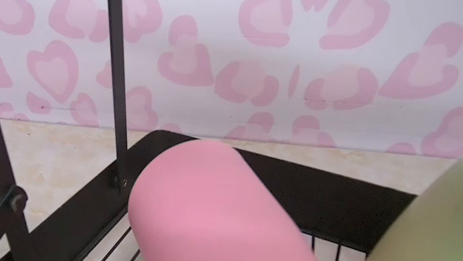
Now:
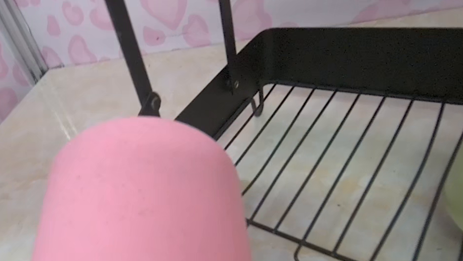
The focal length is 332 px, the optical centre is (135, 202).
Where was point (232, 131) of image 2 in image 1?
[115, 230]
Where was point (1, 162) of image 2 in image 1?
out of view
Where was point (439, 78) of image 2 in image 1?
[310, 213]
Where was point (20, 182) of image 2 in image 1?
out of view
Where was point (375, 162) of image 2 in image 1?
out of view
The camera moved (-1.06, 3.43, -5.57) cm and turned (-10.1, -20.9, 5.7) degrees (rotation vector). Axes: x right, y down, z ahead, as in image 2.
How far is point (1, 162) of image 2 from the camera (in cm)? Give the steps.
In image 1: out of view, so can't triangulate
Estimated depth ≈ 45.1 cm
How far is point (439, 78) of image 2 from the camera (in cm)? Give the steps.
In image 1: (310, 213)
Lens distortion: small, but non-square pixels can throw off triangulation
Estimated depth ≈ 23.1 cm
